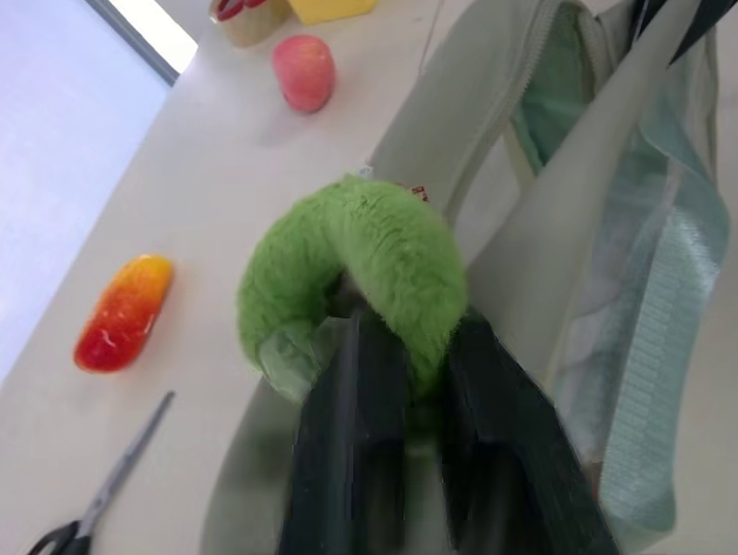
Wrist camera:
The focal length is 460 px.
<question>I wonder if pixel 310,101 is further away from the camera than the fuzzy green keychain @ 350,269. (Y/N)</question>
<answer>Y</answer>
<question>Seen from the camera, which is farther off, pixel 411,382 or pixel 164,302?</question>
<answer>Pixel 164,302</answer>
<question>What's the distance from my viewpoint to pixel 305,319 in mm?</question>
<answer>93 millimetres</answer>
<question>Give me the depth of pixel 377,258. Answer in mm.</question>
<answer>74 millimetres</answer>
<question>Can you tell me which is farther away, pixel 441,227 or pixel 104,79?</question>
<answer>Pixel 104,79</answer>
